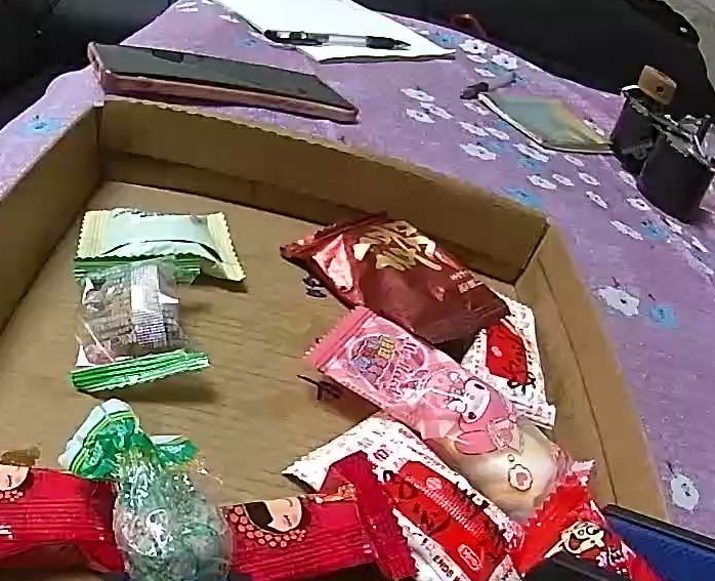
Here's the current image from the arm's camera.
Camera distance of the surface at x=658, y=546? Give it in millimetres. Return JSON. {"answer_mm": 125}
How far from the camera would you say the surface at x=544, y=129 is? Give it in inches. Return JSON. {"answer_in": 19.7}
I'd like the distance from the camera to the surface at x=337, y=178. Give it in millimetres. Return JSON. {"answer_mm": 267}
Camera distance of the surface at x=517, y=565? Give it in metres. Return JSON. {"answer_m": 0.130}
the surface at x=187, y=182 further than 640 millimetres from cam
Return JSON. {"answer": false}
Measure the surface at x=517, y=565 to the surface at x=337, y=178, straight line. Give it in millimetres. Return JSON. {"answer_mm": 179}
